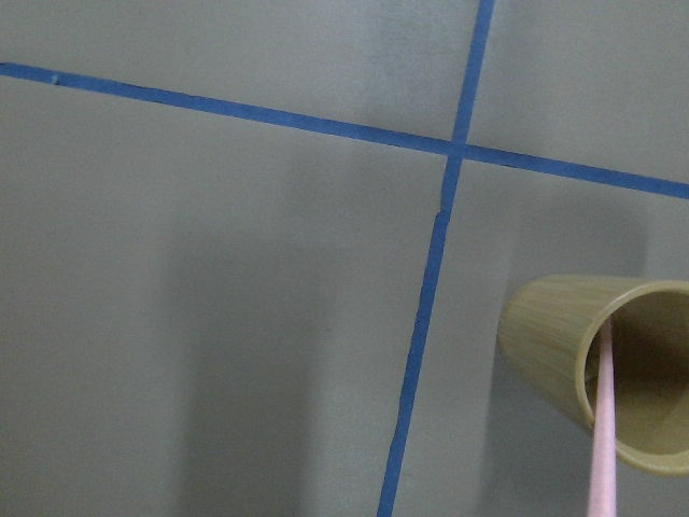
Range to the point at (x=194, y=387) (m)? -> 0.346
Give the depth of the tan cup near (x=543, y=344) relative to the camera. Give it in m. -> 0.253
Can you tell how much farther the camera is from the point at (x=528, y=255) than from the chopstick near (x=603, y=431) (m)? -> 0.141
